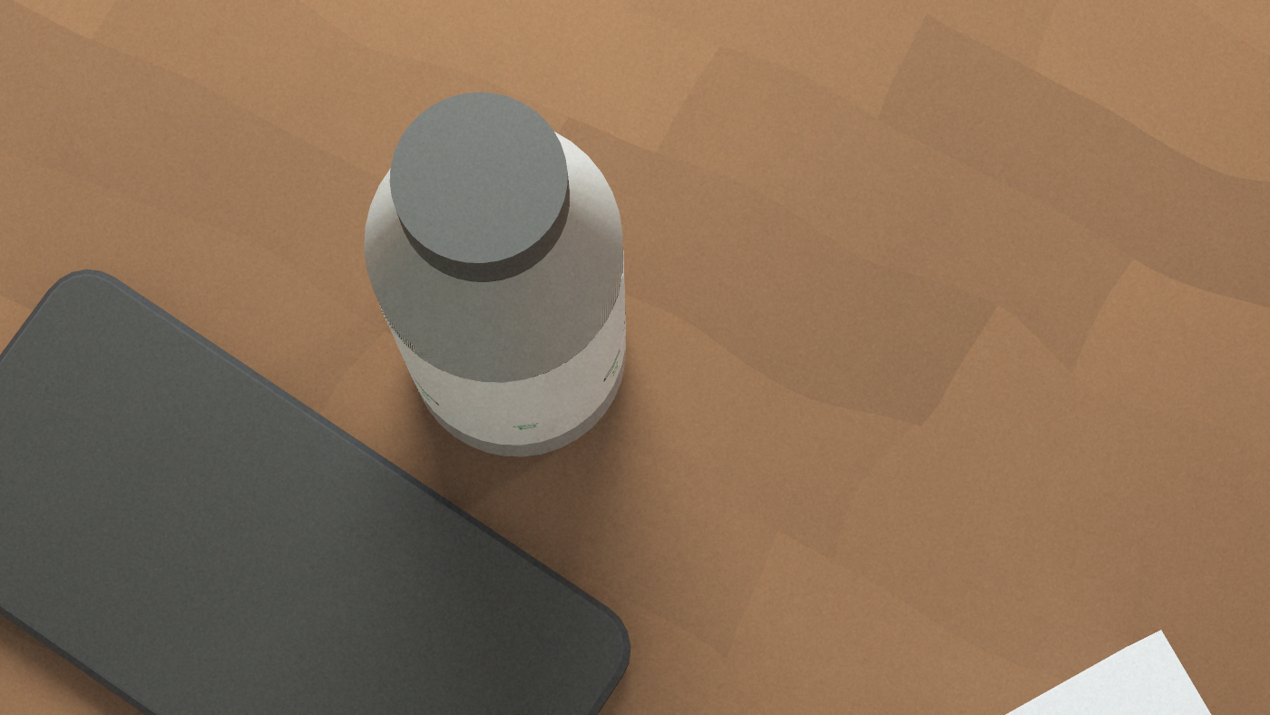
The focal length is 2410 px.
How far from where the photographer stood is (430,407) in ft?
1.714

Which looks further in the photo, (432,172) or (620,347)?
(620,347)

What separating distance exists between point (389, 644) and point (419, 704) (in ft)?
0.047

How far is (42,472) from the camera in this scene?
1.716ft

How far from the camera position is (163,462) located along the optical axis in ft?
1.717

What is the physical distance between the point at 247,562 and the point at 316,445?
2.9cm

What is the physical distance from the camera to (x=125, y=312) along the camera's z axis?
1.741 feet

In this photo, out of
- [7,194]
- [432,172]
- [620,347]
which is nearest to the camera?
[432,172]

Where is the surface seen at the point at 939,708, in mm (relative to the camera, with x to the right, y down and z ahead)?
(66, 76, 520)

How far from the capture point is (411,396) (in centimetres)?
53.5

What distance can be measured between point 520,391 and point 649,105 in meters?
0.110

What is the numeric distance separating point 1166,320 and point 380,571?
0.183 metres

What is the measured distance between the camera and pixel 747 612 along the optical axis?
524 mm

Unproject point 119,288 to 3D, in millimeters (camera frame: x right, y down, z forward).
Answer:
(-114, -15, 532)

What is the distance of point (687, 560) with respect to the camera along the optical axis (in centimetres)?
52.7

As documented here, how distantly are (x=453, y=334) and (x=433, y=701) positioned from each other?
11.1cm

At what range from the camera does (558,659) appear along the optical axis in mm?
514

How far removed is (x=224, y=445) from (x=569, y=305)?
122mm

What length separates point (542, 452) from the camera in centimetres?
53.0

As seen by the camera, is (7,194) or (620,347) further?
(7,194)

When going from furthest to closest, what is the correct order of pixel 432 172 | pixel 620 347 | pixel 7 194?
pixel 7 194, pixel 620 347, pixel 432 172

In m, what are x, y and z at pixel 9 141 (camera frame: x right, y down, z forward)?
(-0.142, -0.049, 0.548)

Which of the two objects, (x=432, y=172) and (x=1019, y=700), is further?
(x=1019, y=700)
